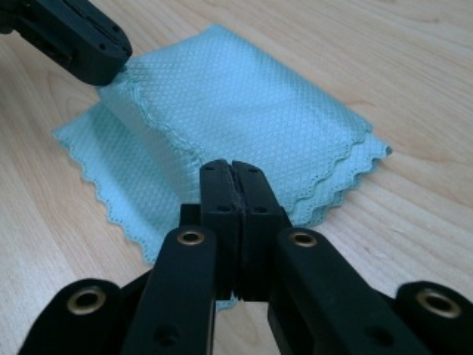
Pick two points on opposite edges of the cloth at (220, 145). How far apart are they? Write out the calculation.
Actual span ≈ 12.1 cm
Opposite edges: (127, 234), (296, 74)
Span in the image = √((296 − 127)² + (234 − 74)²) = 233 px
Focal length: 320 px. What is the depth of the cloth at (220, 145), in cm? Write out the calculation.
Distance from the camera = focal length × actual span / span in the image = 320 × 12.1 / 233 = 16.6 cm
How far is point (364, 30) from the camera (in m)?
0.215
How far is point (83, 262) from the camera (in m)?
0.143
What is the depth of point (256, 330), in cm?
12.4
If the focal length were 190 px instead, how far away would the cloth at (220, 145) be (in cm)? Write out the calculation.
Distance from the camera = focal length × actual span / span in the image = 190 × 12.1 / 233 = 9.9 cm
